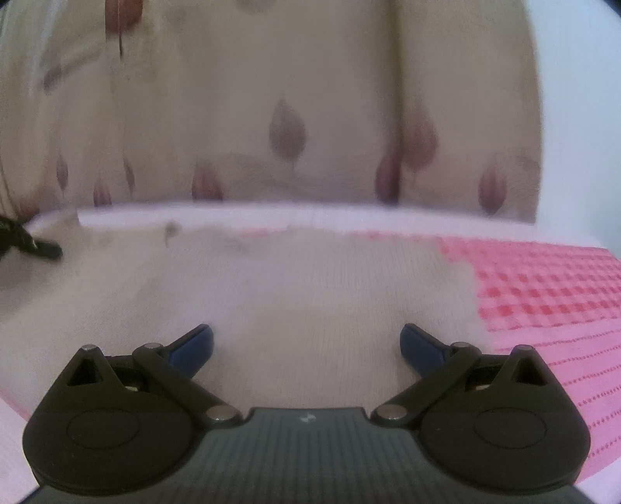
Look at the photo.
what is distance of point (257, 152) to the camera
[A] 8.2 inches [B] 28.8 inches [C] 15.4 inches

C

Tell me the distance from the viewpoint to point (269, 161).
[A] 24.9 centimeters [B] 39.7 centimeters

B

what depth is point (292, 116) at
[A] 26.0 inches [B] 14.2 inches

B

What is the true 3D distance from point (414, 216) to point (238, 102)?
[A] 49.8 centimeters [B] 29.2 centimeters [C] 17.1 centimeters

B

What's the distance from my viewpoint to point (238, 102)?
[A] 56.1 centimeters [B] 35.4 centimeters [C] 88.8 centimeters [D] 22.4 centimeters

B

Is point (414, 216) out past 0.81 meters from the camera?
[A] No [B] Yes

A

